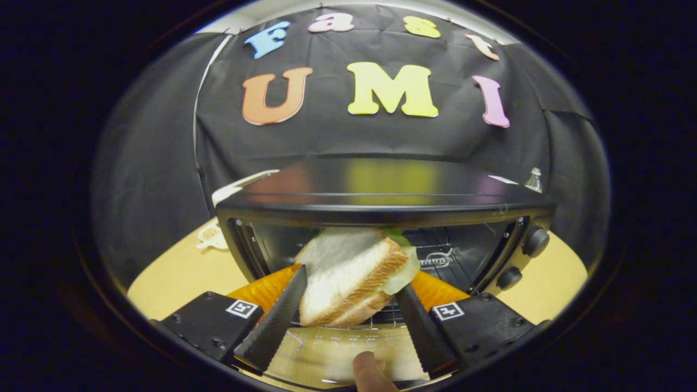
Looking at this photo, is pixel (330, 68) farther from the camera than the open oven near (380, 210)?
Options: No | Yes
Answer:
Yes
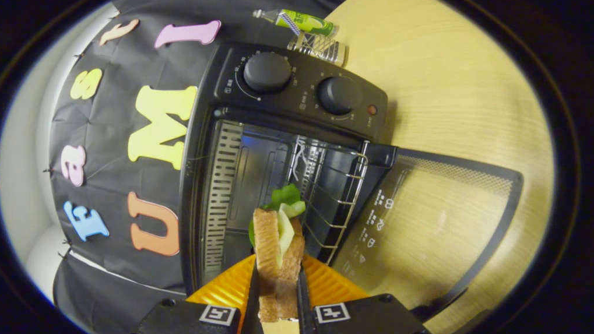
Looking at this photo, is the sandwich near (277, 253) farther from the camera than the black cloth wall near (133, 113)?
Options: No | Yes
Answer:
No
